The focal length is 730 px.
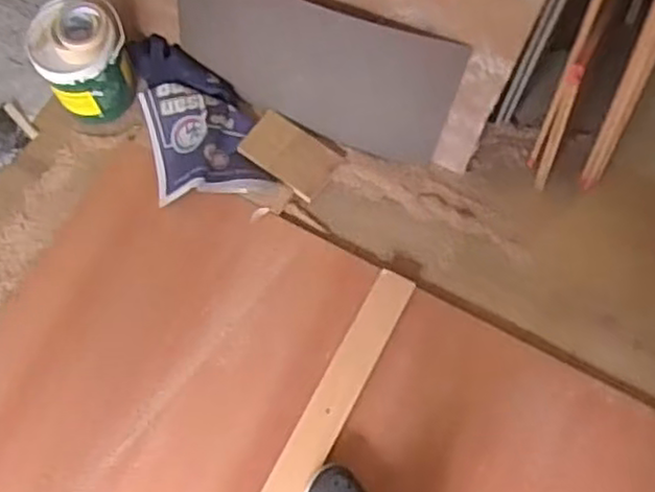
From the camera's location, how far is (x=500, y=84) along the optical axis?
1265mm

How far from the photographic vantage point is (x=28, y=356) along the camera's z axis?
1.349 meters

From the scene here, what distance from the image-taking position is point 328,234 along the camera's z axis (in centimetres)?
144.3

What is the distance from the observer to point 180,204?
1420 mm

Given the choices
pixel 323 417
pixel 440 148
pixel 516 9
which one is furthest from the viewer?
pixel 440 148

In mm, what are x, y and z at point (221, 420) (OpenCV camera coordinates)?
(-191, 313, 1313)

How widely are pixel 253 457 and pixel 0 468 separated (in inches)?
17.79

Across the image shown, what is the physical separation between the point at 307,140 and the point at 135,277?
17.44 inches

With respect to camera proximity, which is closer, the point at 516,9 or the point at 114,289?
the point at 516,9

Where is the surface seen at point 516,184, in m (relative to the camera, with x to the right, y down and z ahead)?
(0.374, -0.124, 1.472)

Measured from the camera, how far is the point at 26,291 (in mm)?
1395

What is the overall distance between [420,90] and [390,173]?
18.0cm

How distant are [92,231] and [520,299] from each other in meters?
0.852

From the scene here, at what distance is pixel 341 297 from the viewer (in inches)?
54.90

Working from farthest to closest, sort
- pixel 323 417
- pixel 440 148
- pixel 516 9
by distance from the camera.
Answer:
1. pixel 440 148
2. pixel 323 417
3. pixel 516 9

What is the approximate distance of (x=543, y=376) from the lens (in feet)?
4.411

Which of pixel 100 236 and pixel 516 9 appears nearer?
pixel 516 9

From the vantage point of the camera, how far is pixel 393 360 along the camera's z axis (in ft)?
4.438

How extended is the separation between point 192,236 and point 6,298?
0.380 meters

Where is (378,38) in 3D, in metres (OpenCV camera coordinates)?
(0.093, -0.381, 1.324)

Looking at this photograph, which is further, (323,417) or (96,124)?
(96,124)

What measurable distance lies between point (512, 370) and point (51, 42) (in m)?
1.032

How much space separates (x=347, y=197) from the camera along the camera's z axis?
1464 mm
